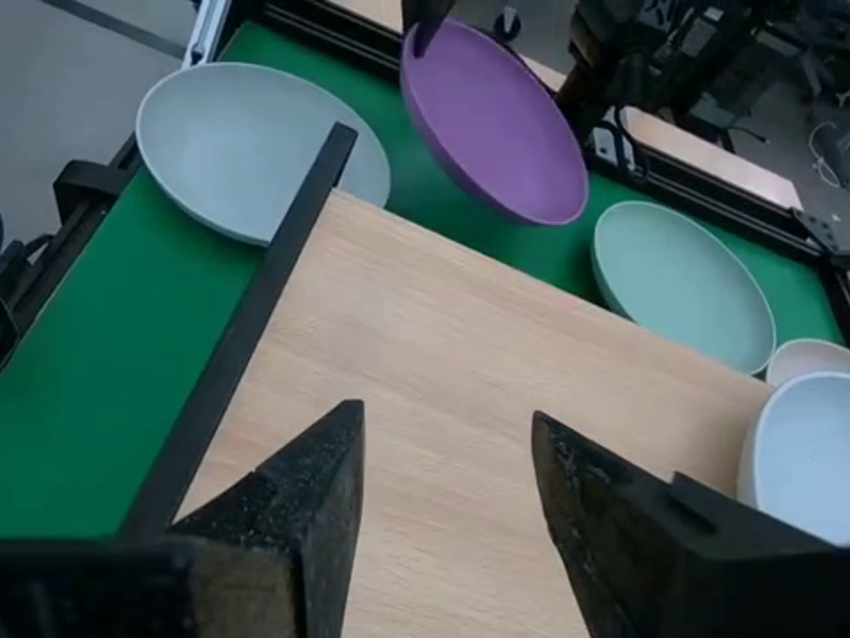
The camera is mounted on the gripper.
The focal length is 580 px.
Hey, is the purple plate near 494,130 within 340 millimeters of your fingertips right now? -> no
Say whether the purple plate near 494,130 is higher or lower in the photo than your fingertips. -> higher
